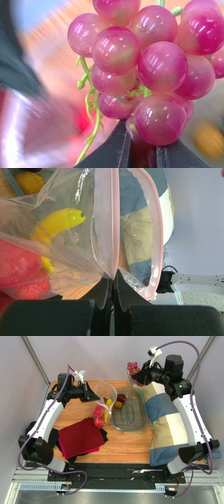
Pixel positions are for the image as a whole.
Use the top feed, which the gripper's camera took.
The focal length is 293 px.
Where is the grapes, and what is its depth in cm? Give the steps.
Pixel: (153, 65)
Endpoints: (163, 41), (163, 92)
Apparent size = 92 - 41 = 51 px
Actual size ~ 1.9 cm
Distance from the camera = focal length * actual size / apparent size = 293 * 1.9 / 51 = 10.9 cm
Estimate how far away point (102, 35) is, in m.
0.114
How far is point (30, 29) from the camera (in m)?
0.820
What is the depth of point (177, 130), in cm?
10.6
